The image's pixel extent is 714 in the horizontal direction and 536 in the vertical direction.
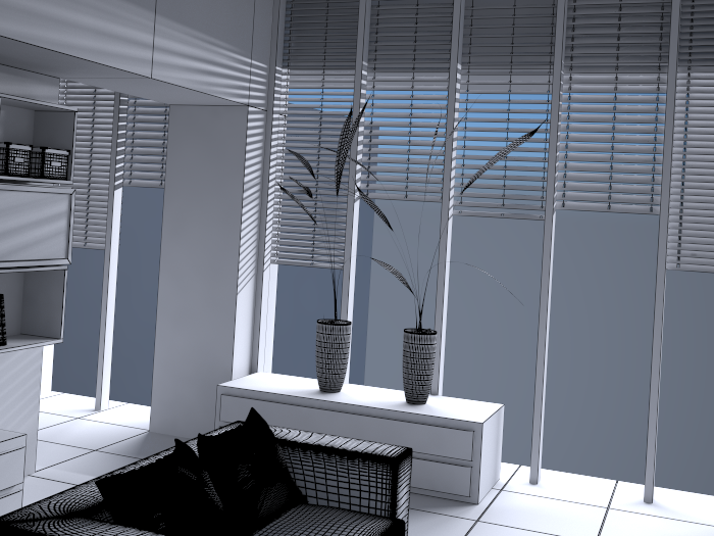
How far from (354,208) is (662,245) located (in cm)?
193

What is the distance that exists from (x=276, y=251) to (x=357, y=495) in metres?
2.64

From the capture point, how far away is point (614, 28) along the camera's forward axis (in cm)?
538

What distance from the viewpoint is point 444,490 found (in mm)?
5105

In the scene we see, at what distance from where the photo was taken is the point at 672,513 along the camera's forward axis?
5134 mm

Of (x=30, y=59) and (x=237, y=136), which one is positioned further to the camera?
(x=237, y=136)

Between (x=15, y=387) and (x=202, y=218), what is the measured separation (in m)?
1.65

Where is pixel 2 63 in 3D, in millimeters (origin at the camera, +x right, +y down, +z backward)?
(-1828, -1052, -4563)

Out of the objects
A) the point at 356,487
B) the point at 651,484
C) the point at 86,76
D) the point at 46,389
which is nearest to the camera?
the point at 356,487

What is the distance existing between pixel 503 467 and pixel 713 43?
2896 millimetres

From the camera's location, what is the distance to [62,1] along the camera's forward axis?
161 inches

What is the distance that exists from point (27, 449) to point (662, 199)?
12.7 ft

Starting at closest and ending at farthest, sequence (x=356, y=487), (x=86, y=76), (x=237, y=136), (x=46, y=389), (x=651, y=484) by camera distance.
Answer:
(x=356, y=487) → (x=86, y=76) → (x=651, y=484) → (x=237, y=136) → (x=46, y=389)

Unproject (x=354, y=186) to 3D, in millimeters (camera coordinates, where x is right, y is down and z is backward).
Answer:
(-17, -537, -5870)

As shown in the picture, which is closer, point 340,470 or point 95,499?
point 95,499

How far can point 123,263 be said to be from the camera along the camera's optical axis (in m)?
12.8

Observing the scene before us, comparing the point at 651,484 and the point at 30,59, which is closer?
the point at 30,59

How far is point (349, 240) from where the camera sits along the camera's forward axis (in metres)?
5.90

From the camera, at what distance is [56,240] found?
4666mm

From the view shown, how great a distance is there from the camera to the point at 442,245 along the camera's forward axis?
18.6 ft

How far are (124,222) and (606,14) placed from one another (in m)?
8.74

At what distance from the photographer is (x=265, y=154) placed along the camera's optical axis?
240 inches

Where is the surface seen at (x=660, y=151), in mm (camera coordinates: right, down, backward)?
(1799, -691, -5302)
